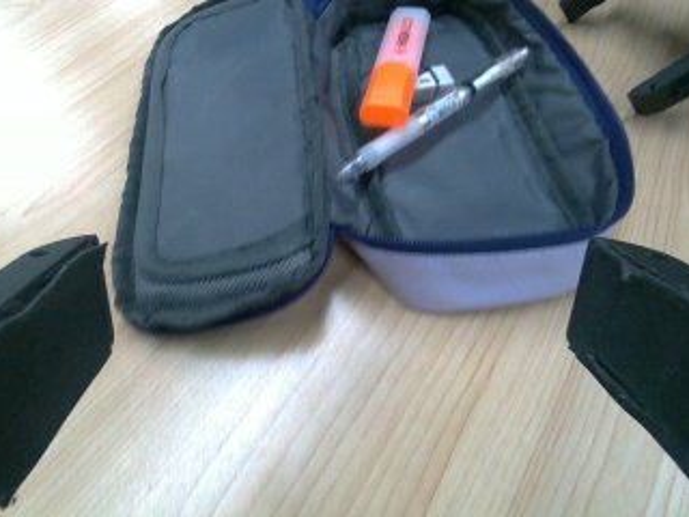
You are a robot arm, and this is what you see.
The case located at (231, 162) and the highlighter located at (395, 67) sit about ten centimetres from each other.
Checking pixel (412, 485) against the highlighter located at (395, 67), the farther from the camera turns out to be the highlighter located at (395, 67).
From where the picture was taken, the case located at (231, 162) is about twenty-two centimetres away.
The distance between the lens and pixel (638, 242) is twenty-four centimetres.
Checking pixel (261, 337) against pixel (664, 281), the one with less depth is pixel (664, 281).
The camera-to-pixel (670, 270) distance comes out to eight centimetres.
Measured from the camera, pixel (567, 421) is nineteen centimetres away.
